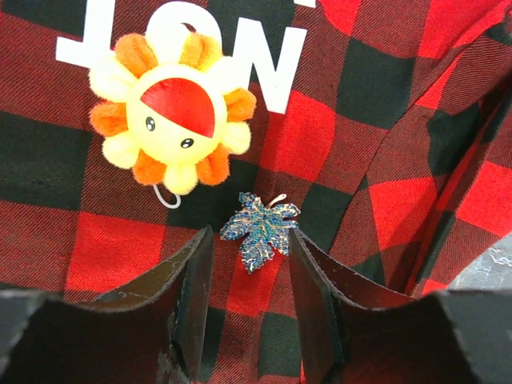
[request] Of the left or right border of the picture, which does the garment located at (386, 142) sit nearer to?
[reply] Right
[request] Which way should the camera pan to push the garment located at (386, 142) further from the centre of the view, right or left?
[reply] Left
